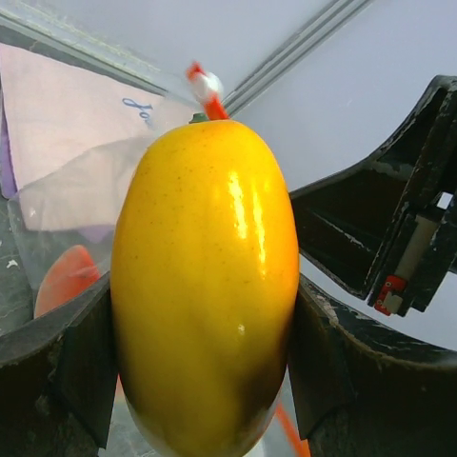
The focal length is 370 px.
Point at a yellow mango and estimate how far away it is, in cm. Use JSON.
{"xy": [205, 264], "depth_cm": 9.1}
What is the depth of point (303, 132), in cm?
75.6
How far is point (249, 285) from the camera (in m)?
0.09
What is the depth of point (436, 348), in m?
0.07
